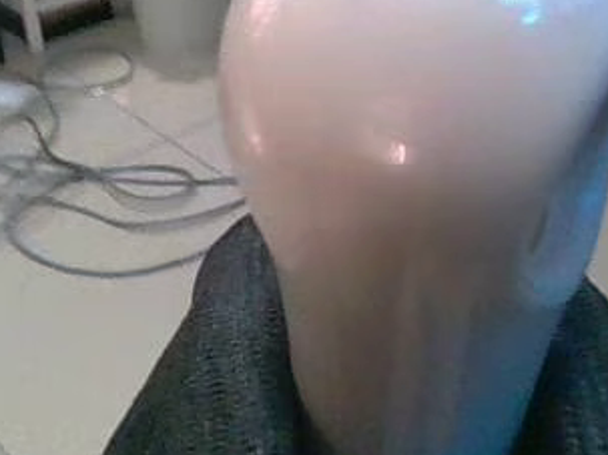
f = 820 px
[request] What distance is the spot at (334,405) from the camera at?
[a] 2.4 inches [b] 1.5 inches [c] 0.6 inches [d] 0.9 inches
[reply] a
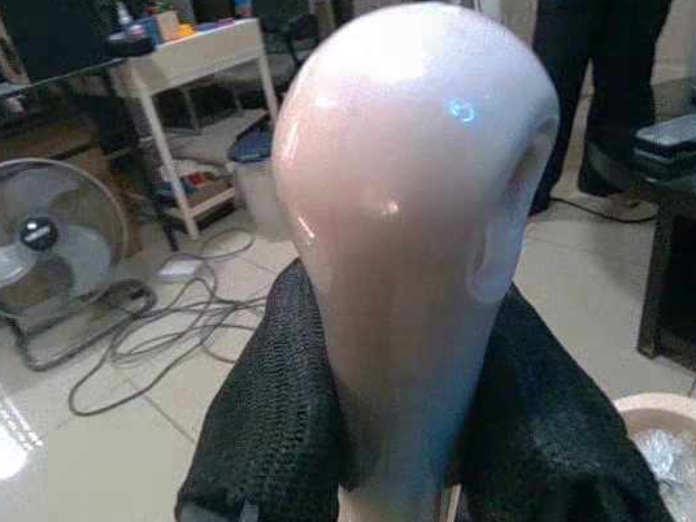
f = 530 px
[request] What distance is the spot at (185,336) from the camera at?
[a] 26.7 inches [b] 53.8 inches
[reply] b
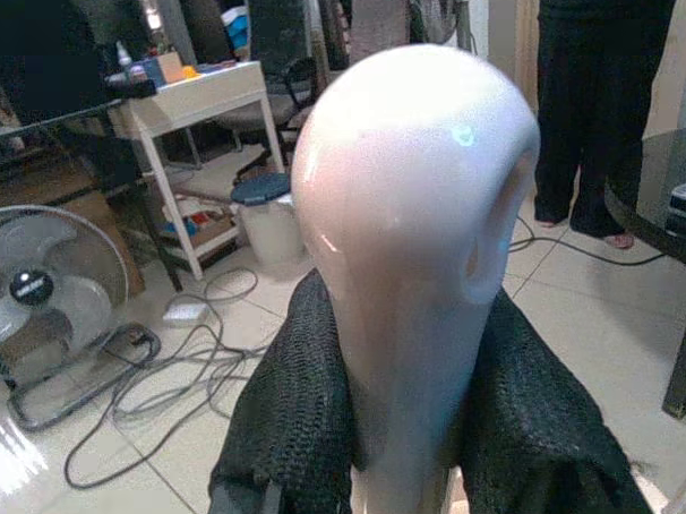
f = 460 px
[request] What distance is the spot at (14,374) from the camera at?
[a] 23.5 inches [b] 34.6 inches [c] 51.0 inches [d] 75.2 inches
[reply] c
